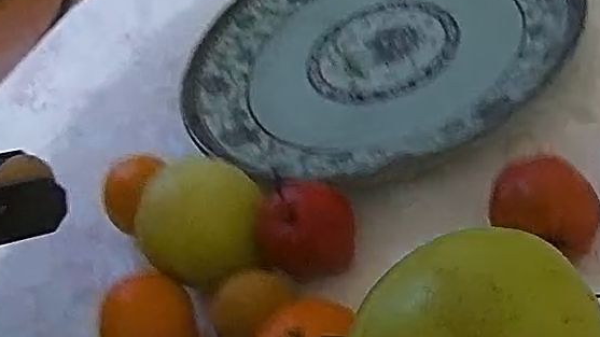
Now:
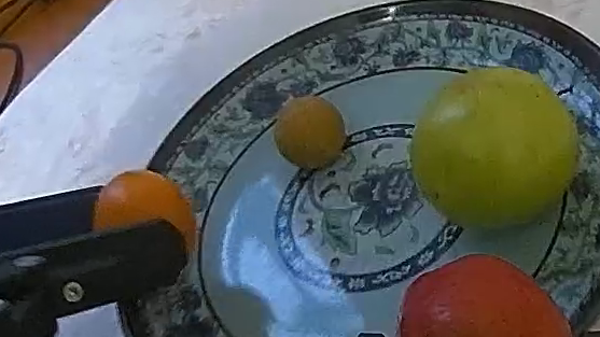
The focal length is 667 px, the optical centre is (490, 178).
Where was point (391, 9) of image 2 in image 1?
out of view
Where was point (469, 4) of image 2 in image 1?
out of view
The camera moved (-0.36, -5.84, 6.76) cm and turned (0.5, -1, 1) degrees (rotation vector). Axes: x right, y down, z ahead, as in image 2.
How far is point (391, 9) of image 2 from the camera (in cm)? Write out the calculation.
In image 1: out of view, so can't triangulate
Depth ≈ 25.3 cm
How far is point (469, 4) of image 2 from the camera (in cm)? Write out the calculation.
In image 1: out of view, so can't triangulate
Depth ≈ 24.5 cm
